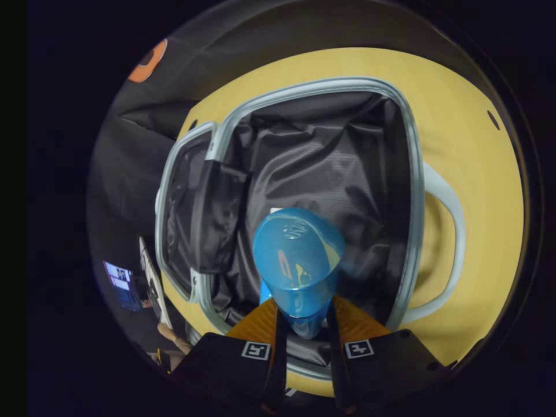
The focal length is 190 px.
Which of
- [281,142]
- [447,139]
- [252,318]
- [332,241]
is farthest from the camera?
[281,142]

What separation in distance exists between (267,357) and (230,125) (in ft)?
1.013

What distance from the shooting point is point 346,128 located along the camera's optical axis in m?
0.189

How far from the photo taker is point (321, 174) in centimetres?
20.7

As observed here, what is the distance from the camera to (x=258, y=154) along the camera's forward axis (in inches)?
10.49

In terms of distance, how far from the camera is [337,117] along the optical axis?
0.631ft

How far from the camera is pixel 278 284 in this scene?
0.065 metres

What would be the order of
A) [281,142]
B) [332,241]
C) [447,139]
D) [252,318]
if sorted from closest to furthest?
[332,241] < [252,318] < [447,139] < [281,142]

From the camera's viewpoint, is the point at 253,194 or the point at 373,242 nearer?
the point at 373,242

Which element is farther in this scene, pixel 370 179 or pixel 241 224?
pixel 241 224

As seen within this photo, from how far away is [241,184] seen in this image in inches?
10.52

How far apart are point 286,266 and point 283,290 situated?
0.011 meters

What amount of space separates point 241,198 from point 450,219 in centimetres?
27.1

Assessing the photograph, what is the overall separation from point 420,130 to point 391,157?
0.256ft

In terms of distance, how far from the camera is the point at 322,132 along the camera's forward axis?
0.210 meters

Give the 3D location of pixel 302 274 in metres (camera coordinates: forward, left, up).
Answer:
(0.063, -0.008, -0.026)

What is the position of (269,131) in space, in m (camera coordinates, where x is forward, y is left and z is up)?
(0.256, 0.016, 0.128)

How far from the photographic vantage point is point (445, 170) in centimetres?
14.3

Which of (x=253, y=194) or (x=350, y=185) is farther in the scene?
(x=253, y=194)

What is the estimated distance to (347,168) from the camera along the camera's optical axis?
191 mm

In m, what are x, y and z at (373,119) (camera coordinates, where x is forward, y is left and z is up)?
(0.164, -0.096, 0.111)

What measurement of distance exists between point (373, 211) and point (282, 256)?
0.139 metres

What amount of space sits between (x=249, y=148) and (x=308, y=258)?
0.249m
